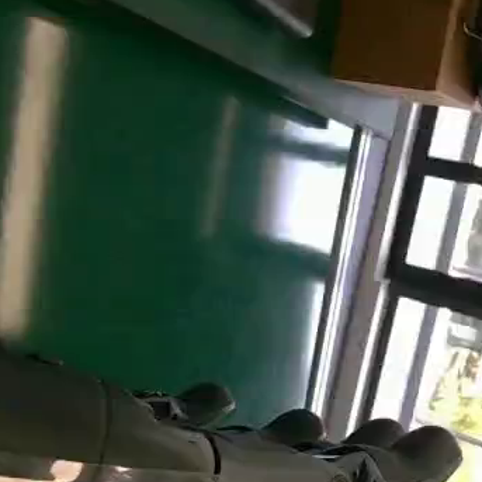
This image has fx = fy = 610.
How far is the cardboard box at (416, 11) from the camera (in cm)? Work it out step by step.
True size ≈ 13.2 cm
Edges: (344, 4), (472, 17)
Size in pixels = √((472 − 344)² + (17 − 4)²) = 129 px
Depth = focal length × true size ÷ size in pixels = 610 × 13.2 ÷ 129 = 62.4 cm
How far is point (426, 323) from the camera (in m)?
3.106
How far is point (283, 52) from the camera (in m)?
0.562
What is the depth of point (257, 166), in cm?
63.7
